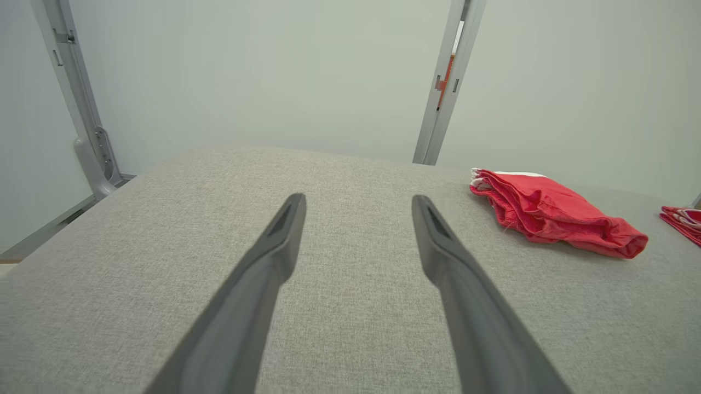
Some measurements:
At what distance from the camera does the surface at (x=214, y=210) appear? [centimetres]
The camera is 31.6 centimetres from the surface at (x=214, y=210).
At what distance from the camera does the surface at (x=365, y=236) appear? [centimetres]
The camera is 29.9 centimetres from the surface at (x=365, y=236).
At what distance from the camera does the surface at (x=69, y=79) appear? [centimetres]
The camera is 67.2 centimetres from the surface at (x=69, y=79).
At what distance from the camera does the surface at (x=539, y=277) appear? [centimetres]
The camera is 27.5 centimetres from the surface at (x=539, y=277).
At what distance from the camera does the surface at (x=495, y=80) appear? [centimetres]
The camera is 70.6 centimetres from the surface at (x=495, y=80).
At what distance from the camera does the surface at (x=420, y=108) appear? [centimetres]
The camera is 75.0 centimetres from the surface at (x=420, y=108).
